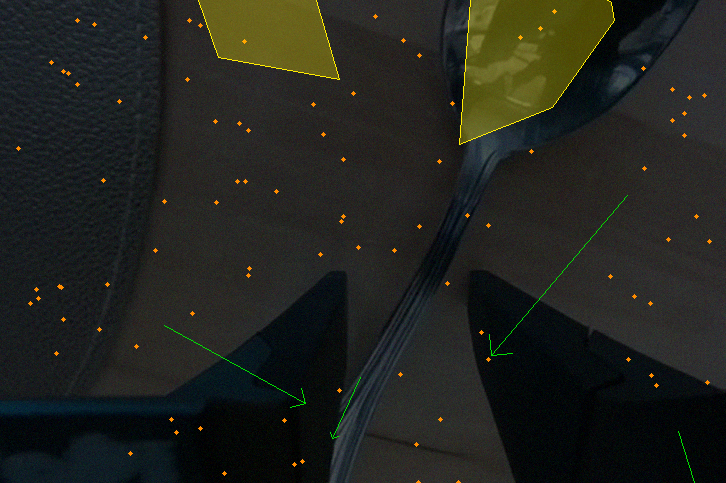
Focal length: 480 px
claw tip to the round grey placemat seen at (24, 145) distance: 8.8cm.
